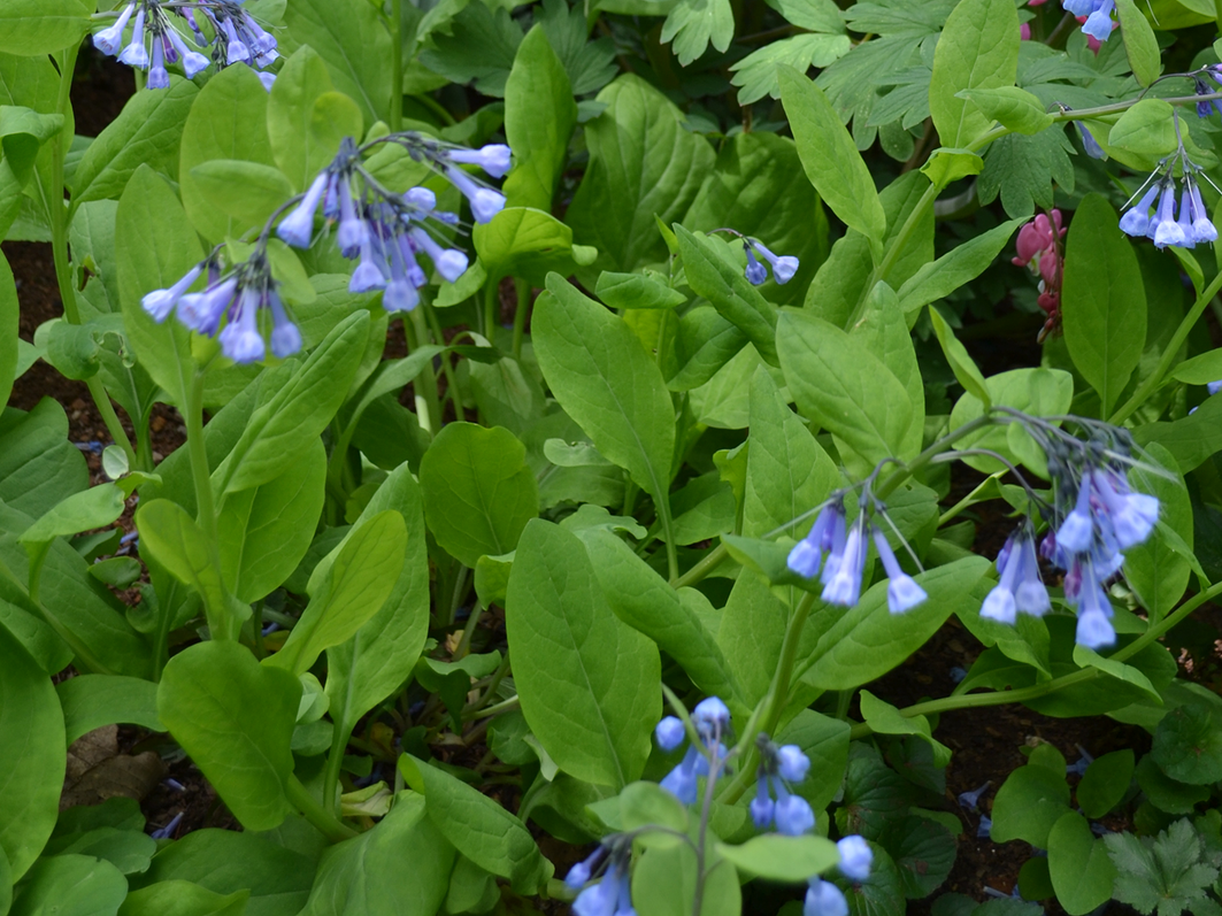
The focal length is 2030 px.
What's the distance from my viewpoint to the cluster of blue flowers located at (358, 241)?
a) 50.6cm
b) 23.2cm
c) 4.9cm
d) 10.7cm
a
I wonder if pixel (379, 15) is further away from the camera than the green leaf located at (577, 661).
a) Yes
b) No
a
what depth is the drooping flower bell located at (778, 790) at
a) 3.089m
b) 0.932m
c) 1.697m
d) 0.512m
d
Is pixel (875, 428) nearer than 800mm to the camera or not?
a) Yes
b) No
a
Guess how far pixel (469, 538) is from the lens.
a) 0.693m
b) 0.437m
a
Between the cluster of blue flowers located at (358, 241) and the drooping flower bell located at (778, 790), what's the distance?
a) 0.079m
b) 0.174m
b
